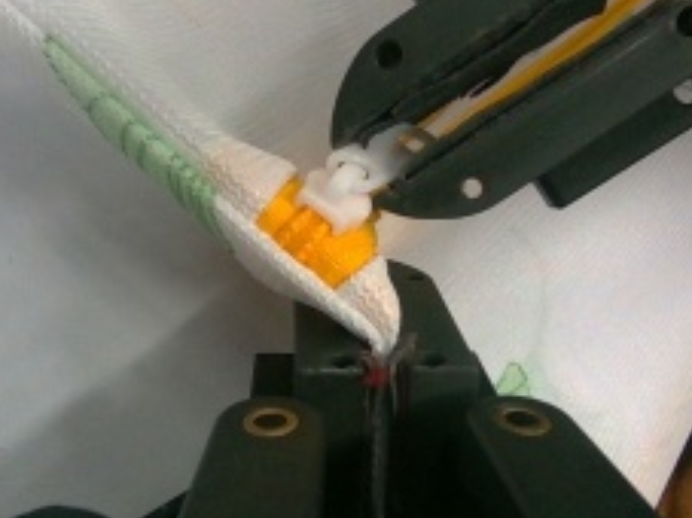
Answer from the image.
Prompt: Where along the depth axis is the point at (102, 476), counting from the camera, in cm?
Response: Roughly 11.5 centimeters

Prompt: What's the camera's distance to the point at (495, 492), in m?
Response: Roughly 0.062 meters

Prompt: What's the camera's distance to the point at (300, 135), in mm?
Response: Roughly 168 millimeters

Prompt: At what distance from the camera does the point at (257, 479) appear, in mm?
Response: Roughly 61 millimeters

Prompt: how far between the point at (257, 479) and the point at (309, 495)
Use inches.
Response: Roughly 0.2 inches

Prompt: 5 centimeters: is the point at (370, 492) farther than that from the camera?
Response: Yes

